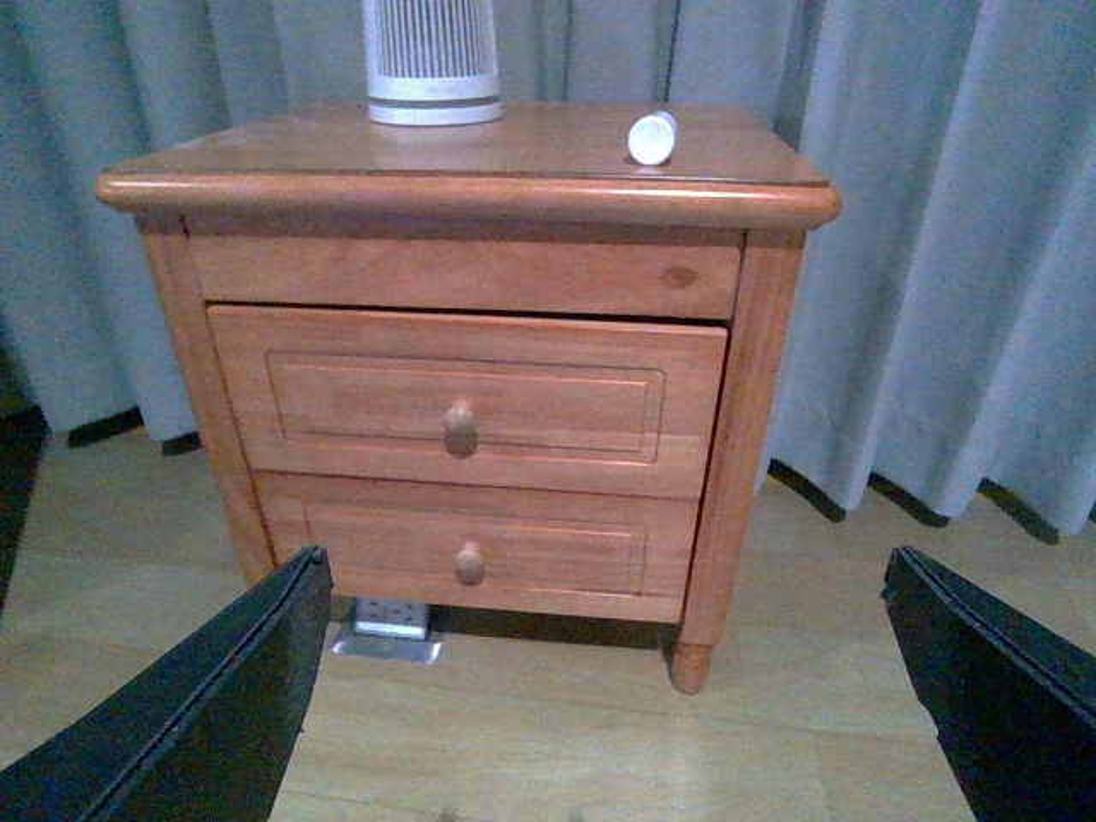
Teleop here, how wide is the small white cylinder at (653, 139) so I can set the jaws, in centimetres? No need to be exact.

Probably around 3 centimetres.

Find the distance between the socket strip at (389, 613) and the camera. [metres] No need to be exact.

It's 0.72 metres away.

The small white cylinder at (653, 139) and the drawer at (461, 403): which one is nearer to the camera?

Looks like the small white cylinder.

